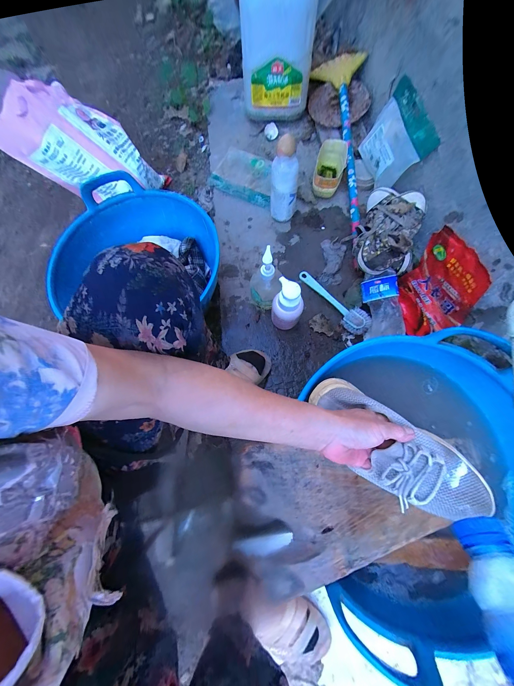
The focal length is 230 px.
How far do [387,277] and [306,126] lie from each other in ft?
2.005

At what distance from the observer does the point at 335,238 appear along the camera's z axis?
645 mm

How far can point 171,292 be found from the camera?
238 millimetres

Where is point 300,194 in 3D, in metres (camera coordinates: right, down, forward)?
(0.126, -0.432, 0.680)

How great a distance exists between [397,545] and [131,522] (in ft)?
1.199

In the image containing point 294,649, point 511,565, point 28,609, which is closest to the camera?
point 28,609

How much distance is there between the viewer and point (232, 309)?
60.2 centimetres

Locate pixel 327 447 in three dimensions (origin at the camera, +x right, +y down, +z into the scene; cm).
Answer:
(8.0, 11.7, 26.2)

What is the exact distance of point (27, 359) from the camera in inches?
5.31

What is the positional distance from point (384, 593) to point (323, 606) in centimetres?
19.1

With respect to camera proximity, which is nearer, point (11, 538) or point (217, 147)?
point (11, 538)

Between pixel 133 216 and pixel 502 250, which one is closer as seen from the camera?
pixel 502 250

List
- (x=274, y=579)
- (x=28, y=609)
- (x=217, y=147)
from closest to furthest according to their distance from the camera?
(x=28, y=609) → (x=274, y=579) → (x=217, y=147)

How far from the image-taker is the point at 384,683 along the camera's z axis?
0.422 m

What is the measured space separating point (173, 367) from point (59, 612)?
0.175 meters

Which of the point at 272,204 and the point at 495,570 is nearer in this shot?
the point at 495,570

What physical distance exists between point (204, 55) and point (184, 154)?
2.593 ft

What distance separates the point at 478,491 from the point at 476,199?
1.632ft

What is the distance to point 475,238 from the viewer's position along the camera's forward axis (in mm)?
449

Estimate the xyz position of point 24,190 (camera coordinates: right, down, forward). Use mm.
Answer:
(-854, -559, 857)

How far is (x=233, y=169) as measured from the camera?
74.6 centimetres

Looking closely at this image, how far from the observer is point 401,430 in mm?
270

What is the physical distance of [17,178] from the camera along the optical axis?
0.853 m
